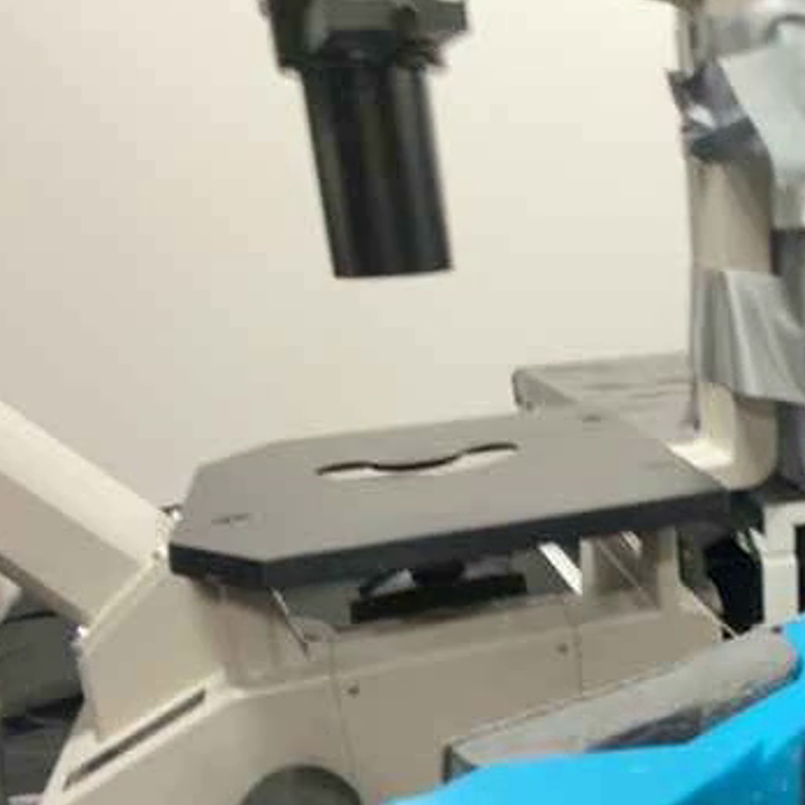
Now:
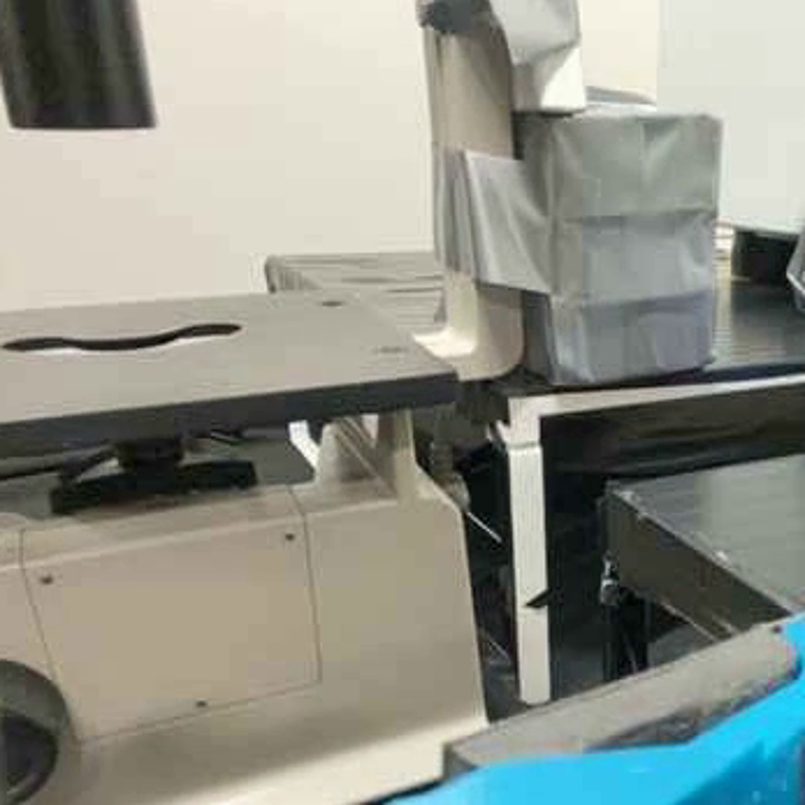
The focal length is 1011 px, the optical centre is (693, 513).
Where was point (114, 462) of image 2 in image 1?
[407, 575]
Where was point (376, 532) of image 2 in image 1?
[640, 643]
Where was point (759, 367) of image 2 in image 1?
out of view
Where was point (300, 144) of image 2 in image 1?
[541, 262]
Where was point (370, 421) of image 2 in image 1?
[631, 532]
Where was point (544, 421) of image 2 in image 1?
[799, 529]
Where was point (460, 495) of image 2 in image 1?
[714, 603]
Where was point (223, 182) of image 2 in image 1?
[475, 300]
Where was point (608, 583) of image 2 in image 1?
out of view
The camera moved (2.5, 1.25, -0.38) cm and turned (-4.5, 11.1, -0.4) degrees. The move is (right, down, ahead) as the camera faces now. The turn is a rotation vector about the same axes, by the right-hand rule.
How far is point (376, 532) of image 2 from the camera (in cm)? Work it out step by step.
In image 1: (640, 643)
Lens distortion: small
With the camera's turn undone = (640, 643) rotated by (4.5, -11.1, 0.4) degrees = (439, 564)
Shift in x = 439 - 376 = 63 px
Pixels from centre = 439 - 693 = -254 px
Depth = (focal length * move right - pixels from centre * move ahead) / shift = (1011 * 2.5 - (-254) * (-0.38)) / 63 = (2527.5 - 96.52) / 63 = 2430.98 / 63 = 38.6 cm
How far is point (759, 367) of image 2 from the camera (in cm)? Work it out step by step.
In image 1: out of view, so can't triangulate
Depth ≈ 48.7 cm
